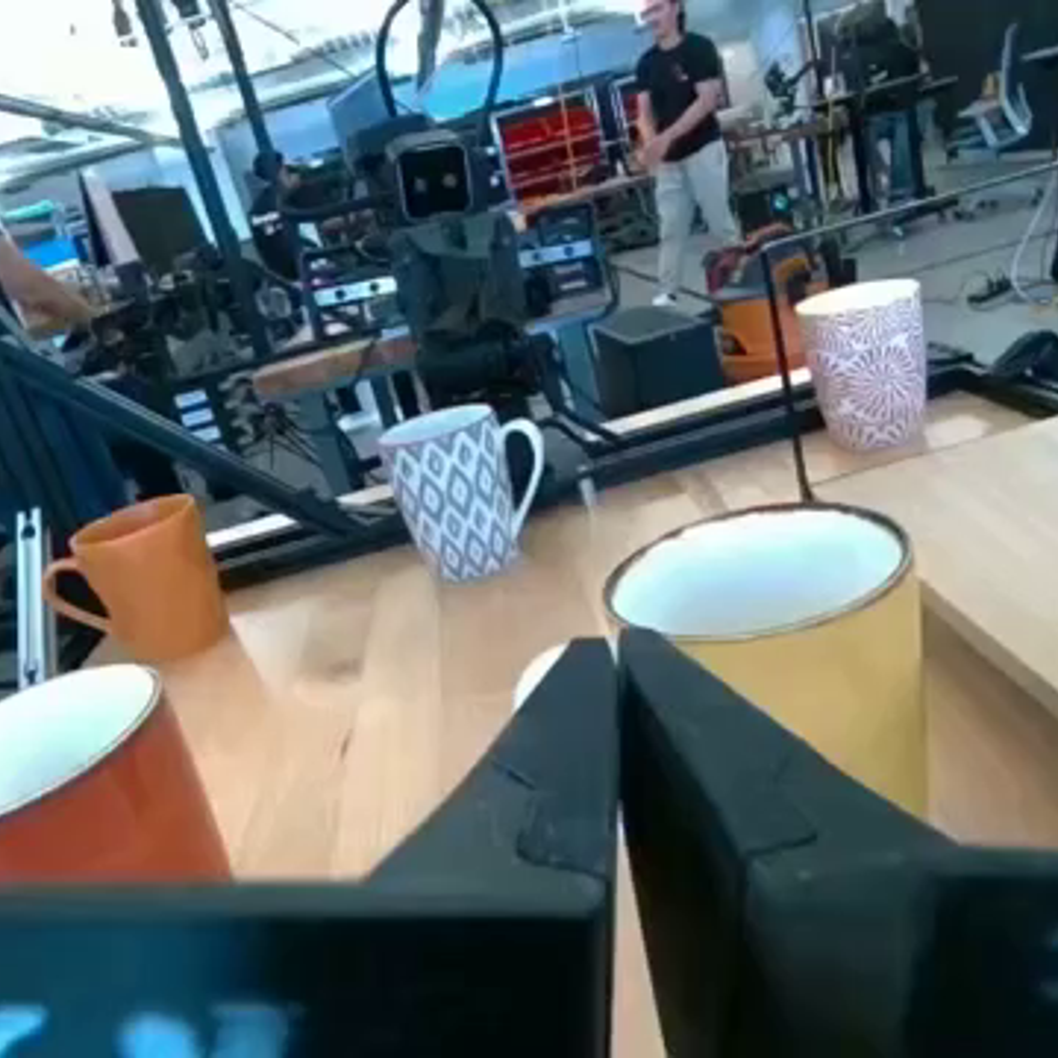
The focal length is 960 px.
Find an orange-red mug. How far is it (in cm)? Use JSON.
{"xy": [142, 559], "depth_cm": 64.9}
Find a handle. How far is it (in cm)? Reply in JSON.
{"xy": [521, 427], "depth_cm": 68.4}
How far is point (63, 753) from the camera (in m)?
0.310
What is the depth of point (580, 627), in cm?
55.1
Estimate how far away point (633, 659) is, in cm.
10.0
